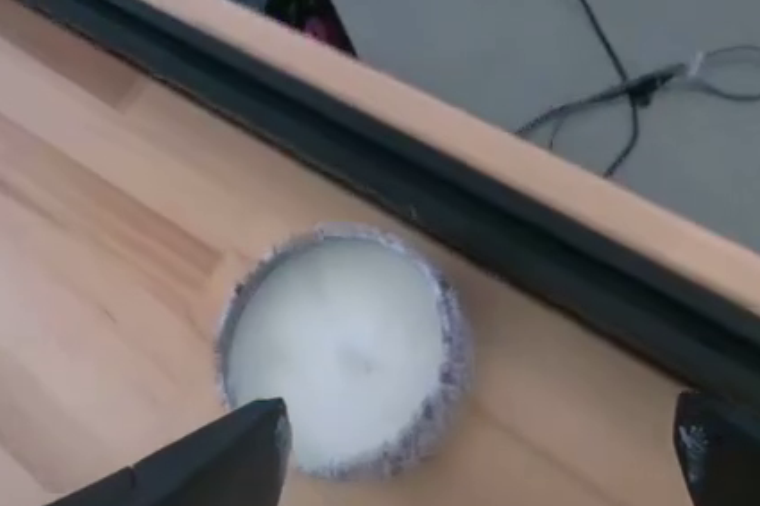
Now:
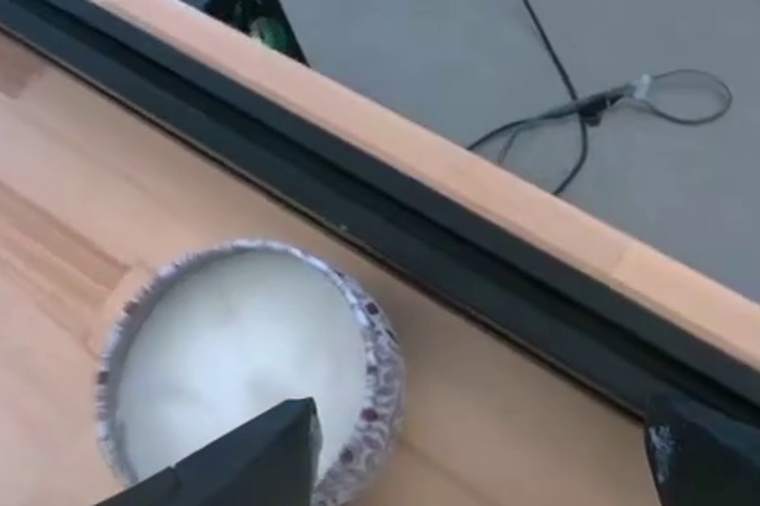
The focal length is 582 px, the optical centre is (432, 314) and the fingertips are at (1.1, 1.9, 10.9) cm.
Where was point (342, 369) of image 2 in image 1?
[419, 339]
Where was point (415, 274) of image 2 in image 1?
[484, 257]
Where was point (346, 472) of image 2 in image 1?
[427, 429]
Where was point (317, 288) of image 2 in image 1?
[398, 269]
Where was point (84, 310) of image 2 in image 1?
[187, 292]
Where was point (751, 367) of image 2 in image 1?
out of view
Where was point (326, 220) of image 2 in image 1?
[400, 210]
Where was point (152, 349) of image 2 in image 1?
[255, 324]
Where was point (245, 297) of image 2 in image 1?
[336, 278]
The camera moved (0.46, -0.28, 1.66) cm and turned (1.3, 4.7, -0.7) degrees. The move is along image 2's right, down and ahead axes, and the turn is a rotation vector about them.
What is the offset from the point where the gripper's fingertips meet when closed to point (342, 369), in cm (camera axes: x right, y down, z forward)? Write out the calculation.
In image 1: (419, 339)
Lens distortion: small
With the camera's turn undone = (419, 339) rotated by (-1.3, -4.7, 0.7) degrees = (371, 352)
Disparity in x = 371 - 342 = 29 px
Pixels from centre = 371 - 432 = -61 px
Depth = (focal length · move right - pixels from centre · move ahead) / disparity = (582 · 0.46 - (-61) · 1.66) / 29 = (267.72 - (-101.26)) / 29 = 368.98 / 29 = 12.7 cm
Right of the camera = (x - centre x) · depth / focal length = (342 - 432) · 12.7 / 582 = -2.0 cm
Down from the camera = (y - centre y) · depth / focal length = (369 - 314) · 12.7 / 582 = 1.2 cm
From the fingertips = (right, down, depth) - fingertips = (-2.0, 1.2, 12.7) - (1.1, 1.9, 10.9) = (-3.1, -0.7, 1.8) cm
If I closed now, would that point be between the fingertips? no
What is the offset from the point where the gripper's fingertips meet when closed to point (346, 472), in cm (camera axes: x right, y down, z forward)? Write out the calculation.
In image 1: (427, 429)
Lens distortion: small
With the camera's turn undone = (427, 429) rotated by (-1.3, -4.7, 0.7) degrees = (377, 443)
Disparity in x = 377 - 346 = 31 px
Pixels from centre = 377 - 432 = -55 px
Depth = (focal length · move right - pixels from centre · move ahead) / disparity = (582 · 0.46 - (-55) · 1.66) / 31 = (267.72 - (-91.3)) / 31 = 359.02 / 31 = 11.6 cm
Right of the camera = (x - centre x) · depth / focal length = (346 - 432) · 11.6 / 582 = -1.7 cm
Down from the camera = (y - centre y) · depth / focal length = (472 - 314) · 11.6 / 582 = 3.1 cm
From the fingertips = (right, down, depth) - fingertips = (-1.7, 3.1, 11.6) - (1.1, 1.9, 10.9) = (-2.8, 1.2, 0.7) cm
If I closed now, would that point be between the fingertips? maybe
